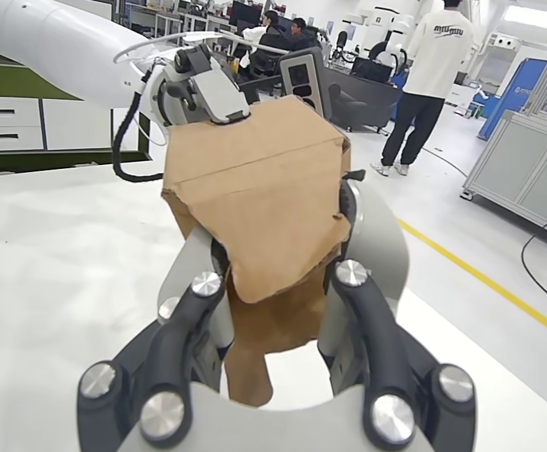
### The table at [50, 296] is how far from the camera?
Roughly 40 cm from the viewpoint.

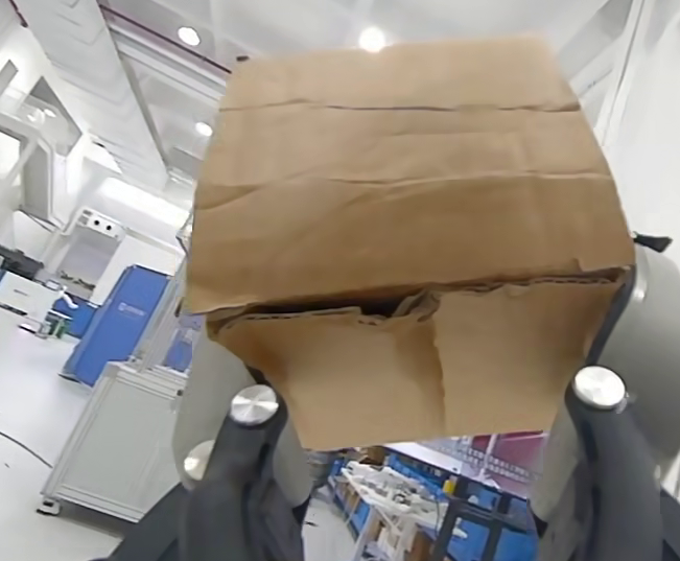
### The carton at [406, 205] is how far from the camera?
Roughly 10 cm from the viewpoint.

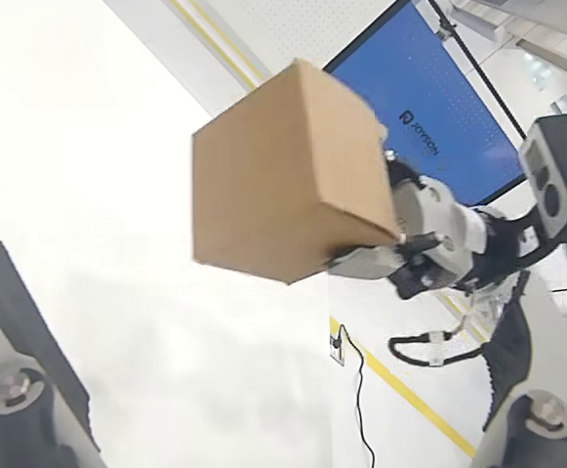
### The carton at [294, 185] is how far from the camera?
Roughly 21 cm from the viewpoint.

